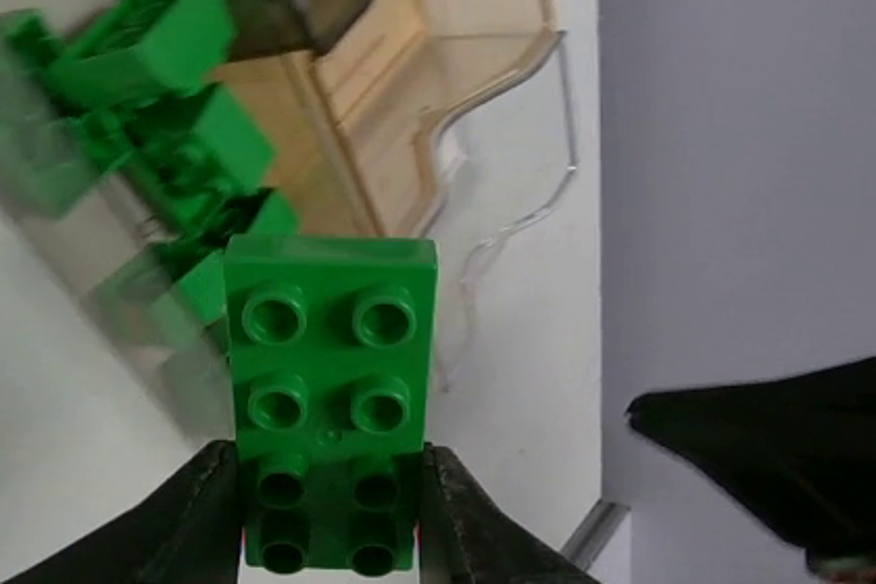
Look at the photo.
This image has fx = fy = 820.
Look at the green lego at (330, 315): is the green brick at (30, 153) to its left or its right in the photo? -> Left.
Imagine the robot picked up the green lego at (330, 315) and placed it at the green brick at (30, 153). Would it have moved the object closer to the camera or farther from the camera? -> Farther.
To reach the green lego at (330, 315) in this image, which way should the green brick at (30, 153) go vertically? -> Down.
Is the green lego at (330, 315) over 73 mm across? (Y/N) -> N.
